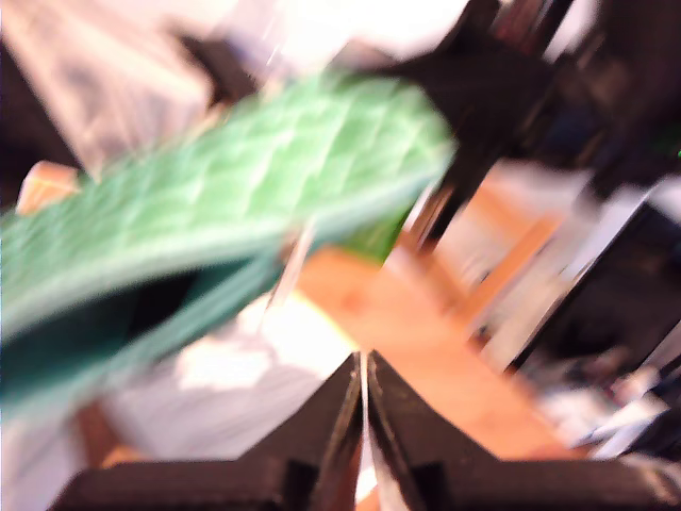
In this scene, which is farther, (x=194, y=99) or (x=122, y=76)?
(x=194, y=99)

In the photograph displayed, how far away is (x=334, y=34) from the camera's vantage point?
0.643 meters

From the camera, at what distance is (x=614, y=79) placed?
212 millimetres

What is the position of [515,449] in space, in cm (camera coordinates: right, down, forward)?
(13.4, 15.1, 38.7)

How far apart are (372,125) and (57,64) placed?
341 millimetres

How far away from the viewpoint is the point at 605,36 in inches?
8.19

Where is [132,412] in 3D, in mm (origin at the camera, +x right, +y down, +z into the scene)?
(-118, 83, 265)

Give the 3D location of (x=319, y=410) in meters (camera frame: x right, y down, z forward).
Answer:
(-0.006, 0.030, 0.096)

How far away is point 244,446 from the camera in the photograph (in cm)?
27.7

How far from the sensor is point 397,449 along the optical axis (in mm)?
84

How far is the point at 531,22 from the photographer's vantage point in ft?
0.627

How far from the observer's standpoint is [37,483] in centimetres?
21.0

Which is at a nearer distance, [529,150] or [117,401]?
[529,150]

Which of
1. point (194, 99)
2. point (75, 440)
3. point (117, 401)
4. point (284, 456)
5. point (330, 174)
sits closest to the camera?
point (284, 456)

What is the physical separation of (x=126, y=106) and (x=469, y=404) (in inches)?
15.40

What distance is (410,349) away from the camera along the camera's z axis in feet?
1.485

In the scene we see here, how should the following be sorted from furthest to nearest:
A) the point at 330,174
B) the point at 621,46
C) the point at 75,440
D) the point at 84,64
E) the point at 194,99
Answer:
1. the point at 194,99
2. the point at 84,64
3. the point at 75,440
4. the point at 621,46
5. the point at 330,174

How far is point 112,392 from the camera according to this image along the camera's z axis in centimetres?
27.0

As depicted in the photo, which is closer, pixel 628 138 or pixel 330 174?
pixel 330 174

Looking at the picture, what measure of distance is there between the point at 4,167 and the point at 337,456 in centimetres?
41.6

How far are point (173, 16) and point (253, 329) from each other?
465 mm

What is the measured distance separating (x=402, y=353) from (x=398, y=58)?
30.5 cm

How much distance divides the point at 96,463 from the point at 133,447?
0.020 metres
